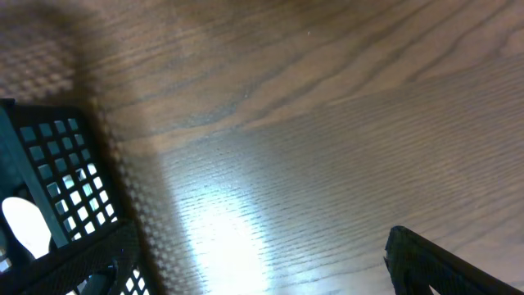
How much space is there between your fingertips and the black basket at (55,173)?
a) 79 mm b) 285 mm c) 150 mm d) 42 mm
c) 150 mm
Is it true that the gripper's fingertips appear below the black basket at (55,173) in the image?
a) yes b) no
a) yes
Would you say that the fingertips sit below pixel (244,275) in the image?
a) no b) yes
a) no
